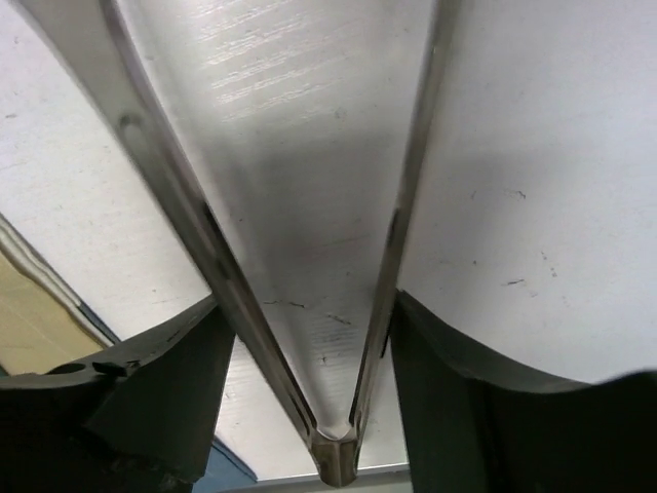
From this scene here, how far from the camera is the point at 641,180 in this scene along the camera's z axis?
119mm

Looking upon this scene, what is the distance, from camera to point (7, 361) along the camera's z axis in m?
0.17

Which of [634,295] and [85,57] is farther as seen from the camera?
[634,295]

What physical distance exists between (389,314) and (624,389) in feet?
0.37

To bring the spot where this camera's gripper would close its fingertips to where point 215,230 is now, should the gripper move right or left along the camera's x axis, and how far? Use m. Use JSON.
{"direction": "left", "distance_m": 0.030}

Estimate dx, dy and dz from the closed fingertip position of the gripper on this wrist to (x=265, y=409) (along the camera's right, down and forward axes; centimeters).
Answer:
(-2.5, 6.1, 5.0)

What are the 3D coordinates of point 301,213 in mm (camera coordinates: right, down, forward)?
(-9, -12, 127)

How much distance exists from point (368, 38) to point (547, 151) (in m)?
0.06

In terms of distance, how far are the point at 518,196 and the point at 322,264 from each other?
6.6cm

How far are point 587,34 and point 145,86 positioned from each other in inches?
4.34

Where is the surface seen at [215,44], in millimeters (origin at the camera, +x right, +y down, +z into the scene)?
(-28, -51, 97)

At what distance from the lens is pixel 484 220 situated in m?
0.13

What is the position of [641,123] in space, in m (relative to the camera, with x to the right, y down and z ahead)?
(0.085, -0.035, 0.108)

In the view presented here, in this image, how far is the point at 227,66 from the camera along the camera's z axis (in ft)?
0.33

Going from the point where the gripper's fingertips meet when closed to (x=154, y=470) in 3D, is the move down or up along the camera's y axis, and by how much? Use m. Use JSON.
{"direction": "down", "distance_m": 0.028}

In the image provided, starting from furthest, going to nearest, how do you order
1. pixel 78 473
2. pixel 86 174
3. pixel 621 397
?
pixel 86 174
pixel 78 473
pixel 621 397

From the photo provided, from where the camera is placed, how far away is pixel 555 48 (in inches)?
3.82

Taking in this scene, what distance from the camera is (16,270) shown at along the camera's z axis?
138 millimetres

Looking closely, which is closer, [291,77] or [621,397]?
[621,397]

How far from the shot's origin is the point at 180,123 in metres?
0.11

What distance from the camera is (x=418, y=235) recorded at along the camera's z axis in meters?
0.13

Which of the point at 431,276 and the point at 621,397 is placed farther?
the point at 431,276

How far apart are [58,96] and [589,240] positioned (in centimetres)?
16.5

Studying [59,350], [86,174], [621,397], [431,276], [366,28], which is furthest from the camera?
[59,350]

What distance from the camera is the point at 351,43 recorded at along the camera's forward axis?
9.7cm

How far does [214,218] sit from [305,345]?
0.07 meters

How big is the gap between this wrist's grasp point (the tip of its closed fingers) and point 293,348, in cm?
3.2
